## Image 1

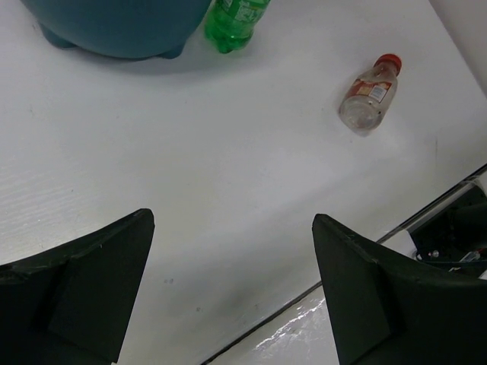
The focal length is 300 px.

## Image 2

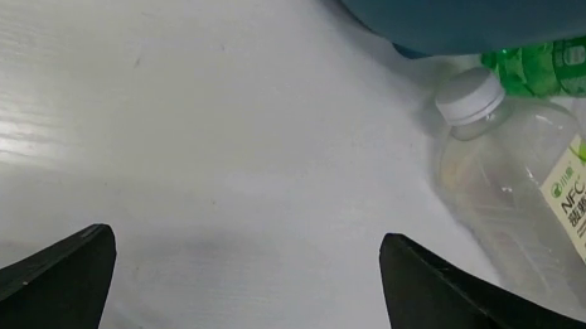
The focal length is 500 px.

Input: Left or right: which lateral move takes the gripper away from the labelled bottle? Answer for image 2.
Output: left
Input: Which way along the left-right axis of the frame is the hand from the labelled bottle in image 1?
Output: left
